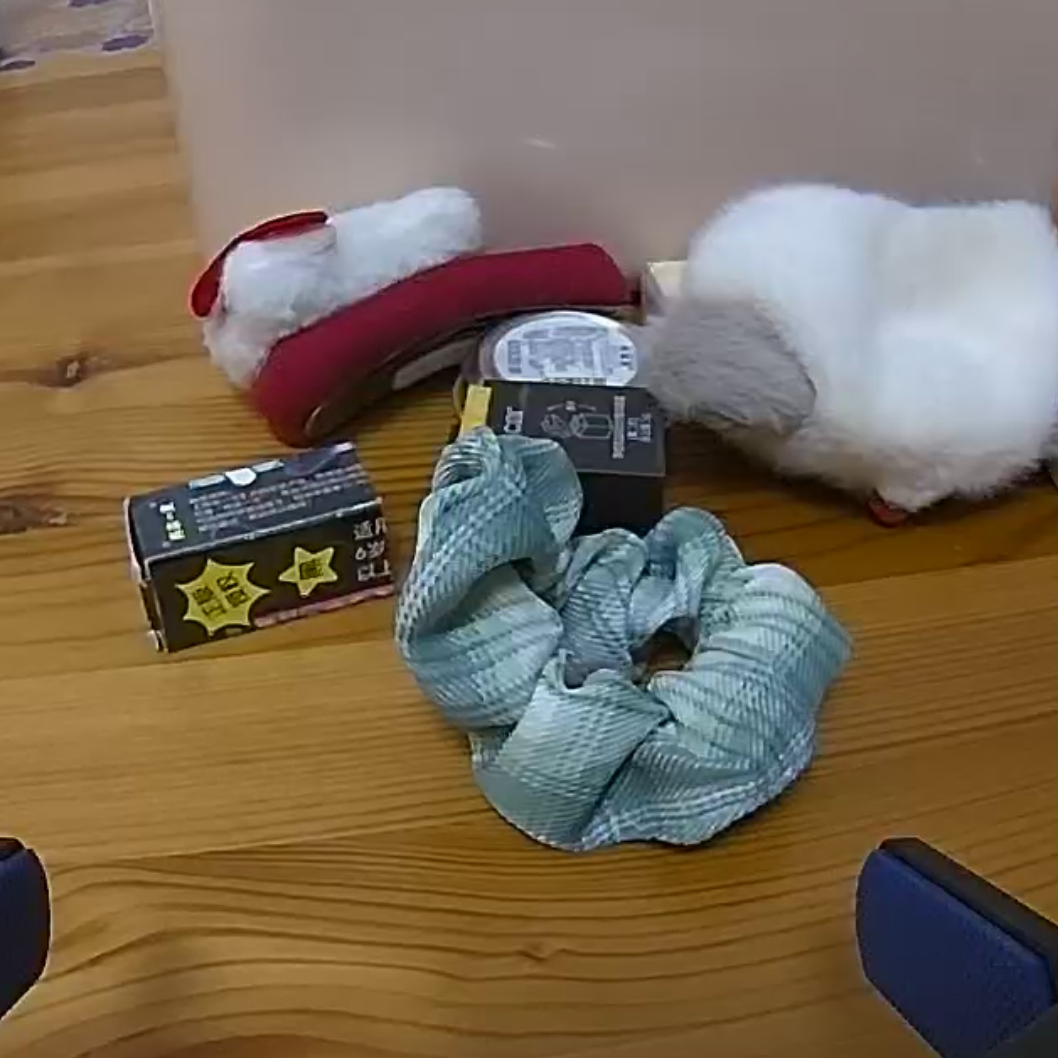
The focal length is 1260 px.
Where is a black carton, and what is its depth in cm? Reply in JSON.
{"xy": [275, 538], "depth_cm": 24.5}
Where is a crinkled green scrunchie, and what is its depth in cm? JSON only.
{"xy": [519, 629], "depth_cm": 20.8}
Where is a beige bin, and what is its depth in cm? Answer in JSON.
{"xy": [603, 21], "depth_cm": 28.4}
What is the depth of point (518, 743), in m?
0.20
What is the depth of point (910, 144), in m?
0.32
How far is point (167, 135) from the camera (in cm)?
46.9
